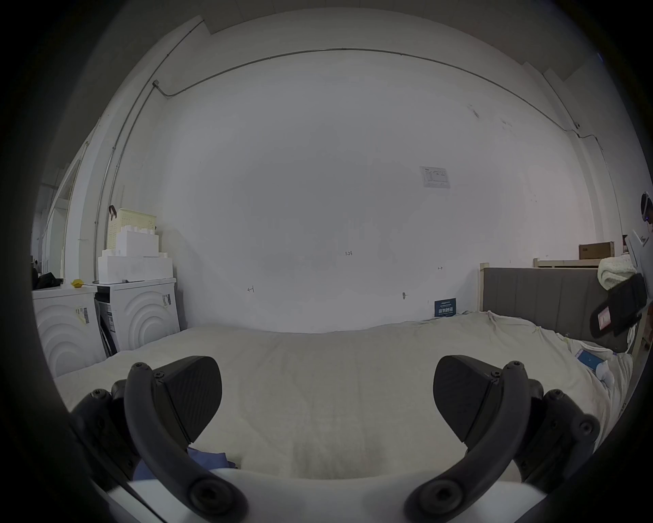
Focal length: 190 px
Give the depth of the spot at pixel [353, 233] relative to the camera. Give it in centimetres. 116.9 centimetres
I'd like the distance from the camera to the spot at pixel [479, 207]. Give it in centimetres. 112.1 centimetres
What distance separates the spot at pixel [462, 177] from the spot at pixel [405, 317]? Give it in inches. 44.2 inches
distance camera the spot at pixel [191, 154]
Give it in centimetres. 124.8 centimetres
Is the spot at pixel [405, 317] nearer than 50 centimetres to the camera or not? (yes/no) no
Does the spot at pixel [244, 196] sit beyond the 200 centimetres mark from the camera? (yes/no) no
